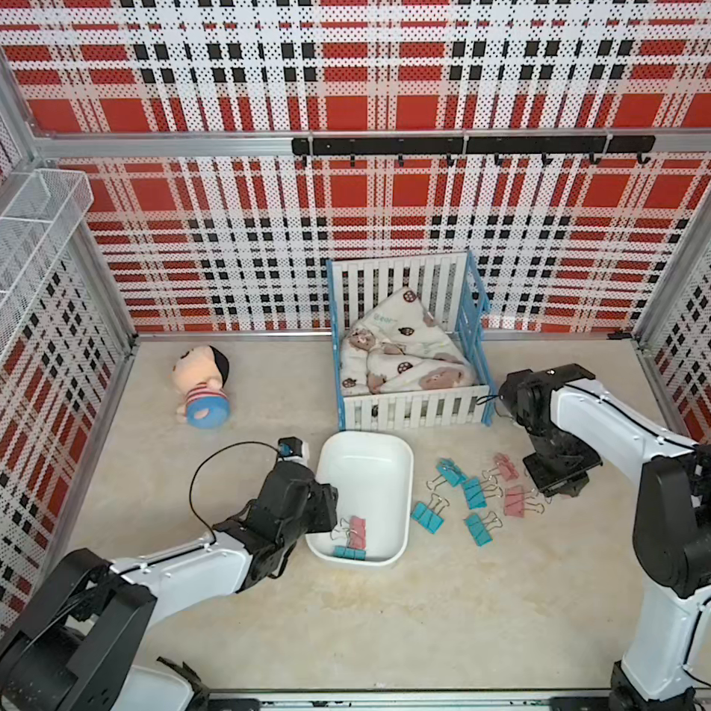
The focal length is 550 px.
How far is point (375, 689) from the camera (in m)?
0.79
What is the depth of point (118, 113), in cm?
88.6
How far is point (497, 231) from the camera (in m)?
1.09
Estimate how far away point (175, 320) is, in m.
1.27
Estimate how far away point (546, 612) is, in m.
0.85
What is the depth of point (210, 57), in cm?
82.3
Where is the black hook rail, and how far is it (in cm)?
(597, 148), 89.9 cm
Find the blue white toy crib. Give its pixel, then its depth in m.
(411, 349), 1.175 m
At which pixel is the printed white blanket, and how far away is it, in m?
(398, 347), 1.185 m
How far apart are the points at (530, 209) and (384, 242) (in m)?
0.29
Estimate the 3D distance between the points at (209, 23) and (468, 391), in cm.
71.4
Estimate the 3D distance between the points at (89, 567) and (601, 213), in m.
1.02
